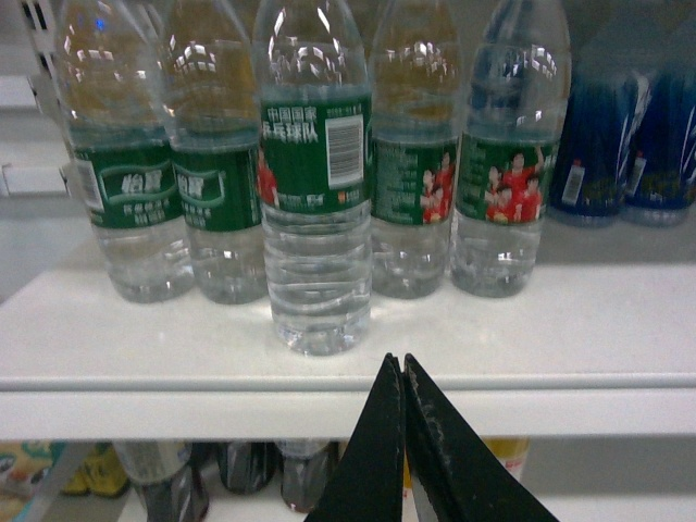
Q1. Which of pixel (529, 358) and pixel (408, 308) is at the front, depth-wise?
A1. pixel (529, 358)

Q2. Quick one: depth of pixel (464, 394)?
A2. 260 millimeters

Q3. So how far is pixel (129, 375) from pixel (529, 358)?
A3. 246 millimeters

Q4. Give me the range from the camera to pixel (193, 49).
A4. 245 millimeters

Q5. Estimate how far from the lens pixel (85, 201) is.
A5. 286 millimeters

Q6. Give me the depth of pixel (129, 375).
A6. 257 millimeters

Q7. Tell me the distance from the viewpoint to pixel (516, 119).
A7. 261 millimeters

